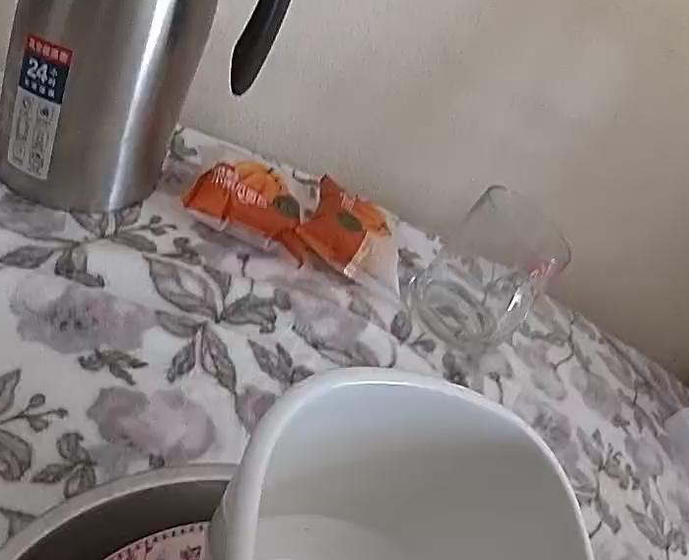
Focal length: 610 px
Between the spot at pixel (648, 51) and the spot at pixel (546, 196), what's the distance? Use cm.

about 19.5 centimeters

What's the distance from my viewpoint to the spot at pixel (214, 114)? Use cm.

about 55.6 centimeters

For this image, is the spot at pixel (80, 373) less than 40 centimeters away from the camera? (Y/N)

Y

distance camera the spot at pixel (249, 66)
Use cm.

about 33.9 centimeters

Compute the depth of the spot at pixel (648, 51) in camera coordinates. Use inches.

about 20.1 inches

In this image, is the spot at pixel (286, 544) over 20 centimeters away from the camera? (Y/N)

N

